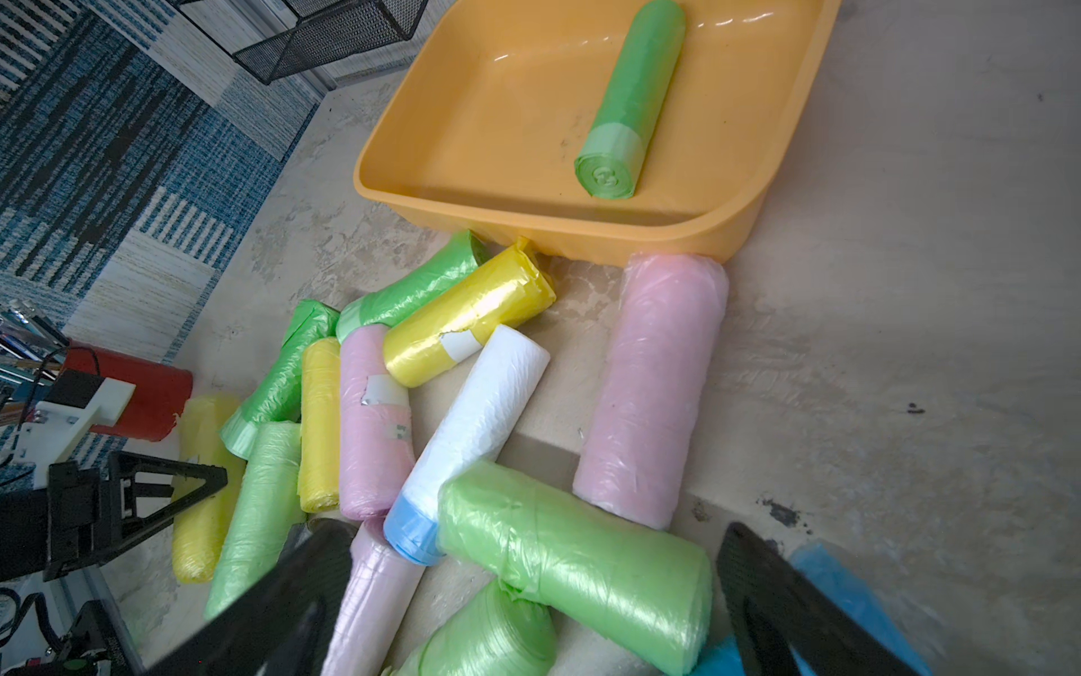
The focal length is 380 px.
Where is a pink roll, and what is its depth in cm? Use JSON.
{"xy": [649, 386], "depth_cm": 19.6}
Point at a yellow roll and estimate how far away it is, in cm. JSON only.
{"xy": [204, 421], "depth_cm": 38.5}
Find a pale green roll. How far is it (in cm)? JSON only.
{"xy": [573, 562], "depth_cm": 17.9}
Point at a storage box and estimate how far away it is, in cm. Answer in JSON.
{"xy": [497, 117], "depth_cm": 39.6}
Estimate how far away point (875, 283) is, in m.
0.205
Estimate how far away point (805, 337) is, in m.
0.211
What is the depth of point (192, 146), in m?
0.591
